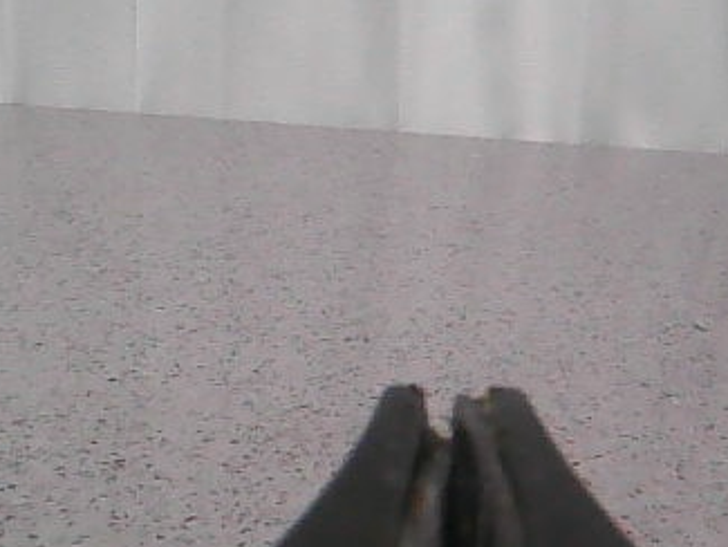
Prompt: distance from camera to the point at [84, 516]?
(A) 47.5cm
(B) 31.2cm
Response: B

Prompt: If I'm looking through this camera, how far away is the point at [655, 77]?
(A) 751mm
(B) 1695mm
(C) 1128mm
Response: A

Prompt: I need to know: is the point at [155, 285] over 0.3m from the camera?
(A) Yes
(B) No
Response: A

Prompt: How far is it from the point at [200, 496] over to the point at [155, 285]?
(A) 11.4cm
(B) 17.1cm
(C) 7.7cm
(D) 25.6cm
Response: B

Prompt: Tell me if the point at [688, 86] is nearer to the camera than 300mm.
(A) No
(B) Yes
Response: A

